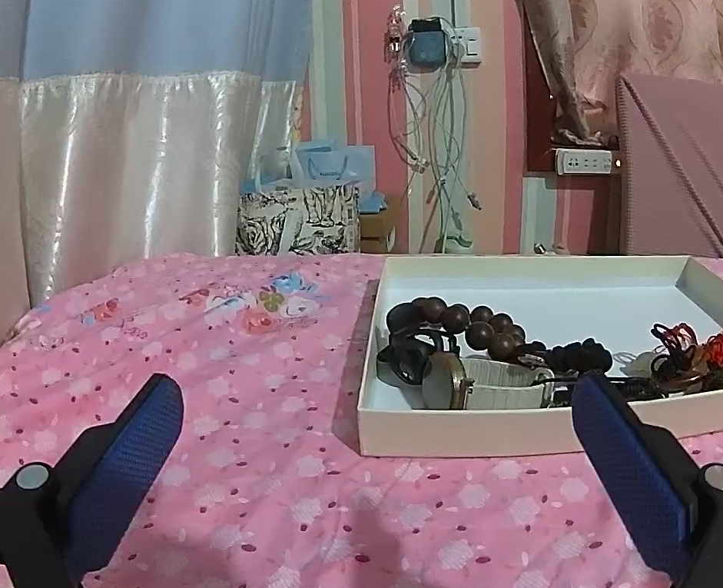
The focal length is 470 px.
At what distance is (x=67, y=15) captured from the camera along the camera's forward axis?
376 millimetres

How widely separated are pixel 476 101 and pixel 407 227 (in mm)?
364

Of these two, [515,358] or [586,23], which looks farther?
[586,23]

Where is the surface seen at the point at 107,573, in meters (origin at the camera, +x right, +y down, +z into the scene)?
(-0.114, 0.130, 0.164)

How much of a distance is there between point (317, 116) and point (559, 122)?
61.1 centimetres

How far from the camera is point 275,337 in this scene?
374 mm

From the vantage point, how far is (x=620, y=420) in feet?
0.275

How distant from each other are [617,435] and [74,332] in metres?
0.411

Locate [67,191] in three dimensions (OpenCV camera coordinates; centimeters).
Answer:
(-33.0, -10.6, 44.9)

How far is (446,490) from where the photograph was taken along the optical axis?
0.738 ft

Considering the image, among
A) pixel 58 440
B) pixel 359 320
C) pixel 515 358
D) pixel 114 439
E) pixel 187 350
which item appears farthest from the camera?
pixel 359 320

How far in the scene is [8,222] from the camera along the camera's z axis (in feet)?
1.183

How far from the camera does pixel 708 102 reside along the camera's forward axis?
0.884 m

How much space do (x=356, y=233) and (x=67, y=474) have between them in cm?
78.9

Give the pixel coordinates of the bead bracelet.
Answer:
(452, 320)

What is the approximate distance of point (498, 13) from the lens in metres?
0.962

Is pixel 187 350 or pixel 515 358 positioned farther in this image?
pixel 187 350

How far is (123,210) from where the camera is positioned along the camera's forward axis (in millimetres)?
559
